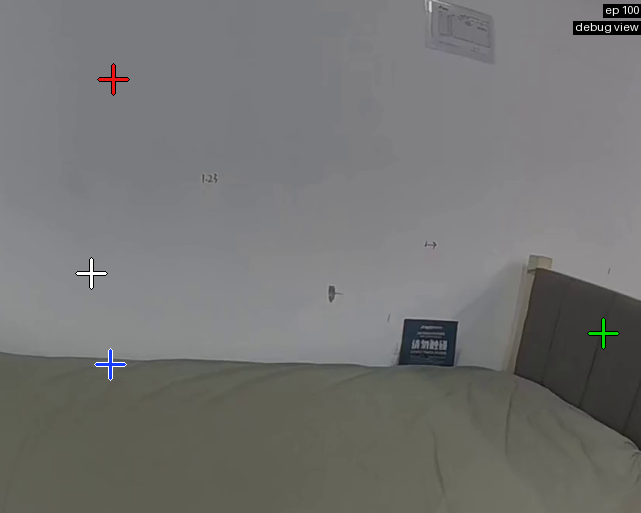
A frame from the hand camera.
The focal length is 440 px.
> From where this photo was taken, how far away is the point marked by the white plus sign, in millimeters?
1038mm
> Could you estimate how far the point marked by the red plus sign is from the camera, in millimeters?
998mm
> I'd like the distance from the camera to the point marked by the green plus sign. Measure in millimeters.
882mm
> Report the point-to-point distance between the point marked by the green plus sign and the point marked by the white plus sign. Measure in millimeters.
1273mm
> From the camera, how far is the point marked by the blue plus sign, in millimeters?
948mm
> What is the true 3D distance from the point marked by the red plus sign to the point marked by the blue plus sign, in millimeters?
734mm
